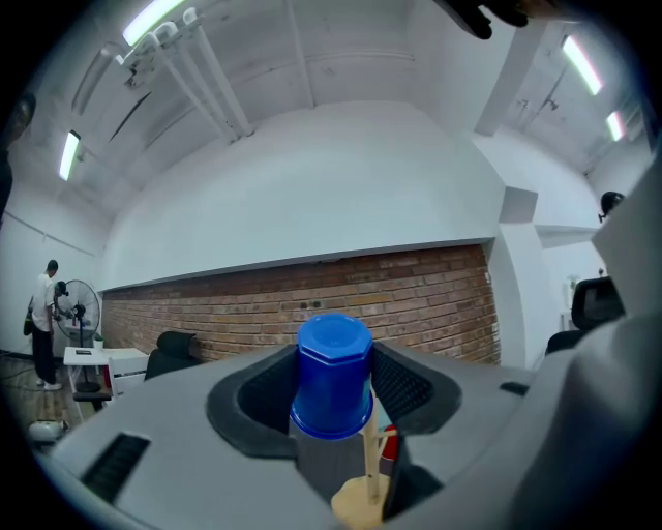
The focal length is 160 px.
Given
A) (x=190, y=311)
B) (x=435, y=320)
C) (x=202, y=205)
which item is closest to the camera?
(x=435, y=320)

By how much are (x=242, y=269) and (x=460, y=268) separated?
127.8 centimetres

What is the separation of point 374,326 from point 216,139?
98.63 inches

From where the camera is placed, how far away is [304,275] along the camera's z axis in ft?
2.82

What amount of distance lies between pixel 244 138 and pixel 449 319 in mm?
2220

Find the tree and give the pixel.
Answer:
(369,484)

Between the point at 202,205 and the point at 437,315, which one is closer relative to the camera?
the point at 437,315

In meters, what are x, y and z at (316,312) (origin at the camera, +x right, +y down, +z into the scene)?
(-0.091, 0.251, 0.798)

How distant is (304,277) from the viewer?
856 millimetres

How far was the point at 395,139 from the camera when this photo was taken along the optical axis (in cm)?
91.4

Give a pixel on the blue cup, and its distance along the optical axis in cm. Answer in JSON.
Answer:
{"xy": [334, 372], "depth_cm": 7.8}

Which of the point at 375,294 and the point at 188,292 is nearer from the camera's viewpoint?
the point at 375,294

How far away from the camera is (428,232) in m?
0.70

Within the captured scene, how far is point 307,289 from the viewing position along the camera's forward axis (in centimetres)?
83.8

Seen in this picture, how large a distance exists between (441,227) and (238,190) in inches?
51.05

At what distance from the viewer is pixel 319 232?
2.530 feet

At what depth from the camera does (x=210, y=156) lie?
118.5 centimetres

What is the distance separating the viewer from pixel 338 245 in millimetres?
739

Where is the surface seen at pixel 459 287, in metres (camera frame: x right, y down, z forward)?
(0.718, 0.129, 0.738)
